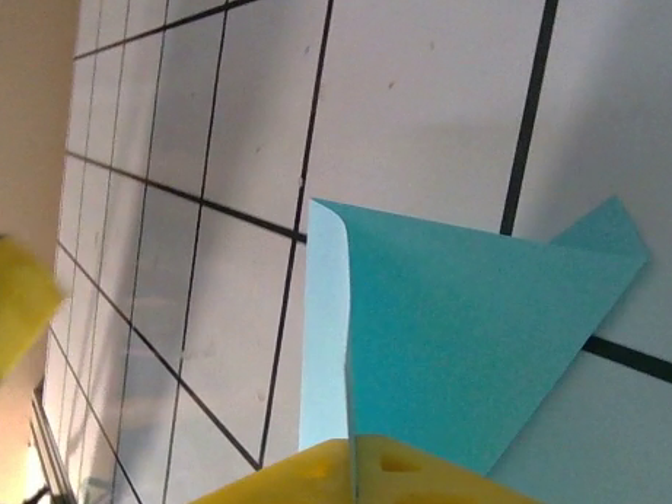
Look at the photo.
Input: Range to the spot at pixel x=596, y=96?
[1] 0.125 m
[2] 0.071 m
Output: [1] 0.125 m
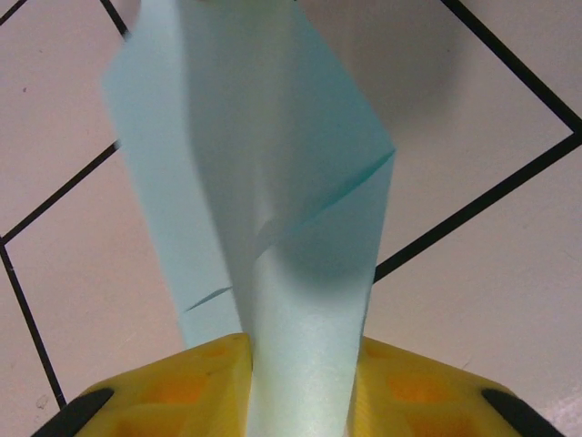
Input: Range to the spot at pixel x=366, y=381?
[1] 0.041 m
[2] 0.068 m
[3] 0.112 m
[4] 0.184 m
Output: [2] 0.068 m
